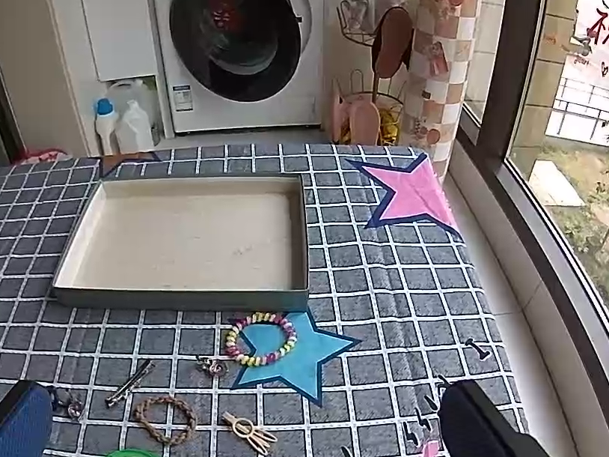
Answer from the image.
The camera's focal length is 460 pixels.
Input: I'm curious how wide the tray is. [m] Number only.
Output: 0.304
